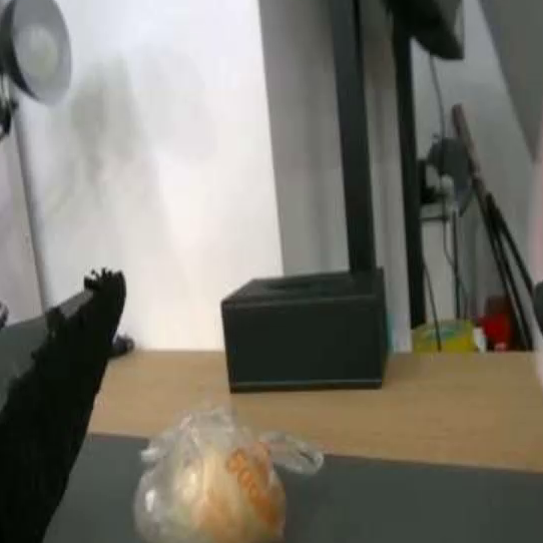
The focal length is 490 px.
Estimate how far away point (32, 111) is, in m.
0.95
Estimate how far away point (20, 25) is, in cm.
69.5
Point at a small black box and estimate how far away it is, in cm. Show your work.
Pixel: (310, 331)
Edge pixels: (224, 339), (385, 327)
Span in pixels = √((385 − 224)² + (339 − 327)²) = 161 px
Actual span ≈ 20.1 cm
Depth = focal length × actual span ÷ span in pixels = 490 × 20.1 ÷ 161 = 61.2 cm
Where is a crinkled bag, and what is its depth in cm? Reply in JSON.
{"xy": [210, 498], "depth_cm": 32.7}
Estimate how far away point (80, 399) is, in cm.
9.8
